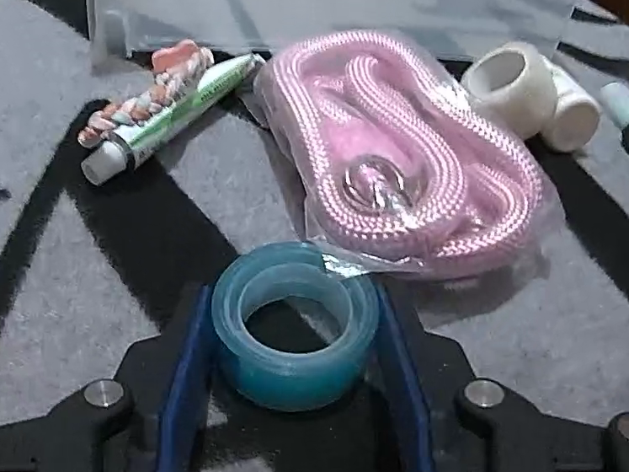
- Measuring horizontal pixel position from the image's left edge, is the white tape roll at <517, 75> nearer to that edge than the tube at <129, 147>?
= no
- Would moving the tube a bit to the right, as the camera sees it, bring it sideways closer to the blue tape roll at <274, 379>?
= yes
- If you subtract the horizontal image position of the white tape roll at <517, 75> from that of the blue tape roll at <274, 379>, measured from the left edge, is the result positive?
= no
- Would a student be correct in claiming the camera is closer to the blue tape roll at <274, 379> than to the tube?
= yes
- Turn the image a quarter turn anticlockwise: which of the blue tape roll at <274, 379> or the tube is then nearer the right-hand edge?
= the blue tape roll
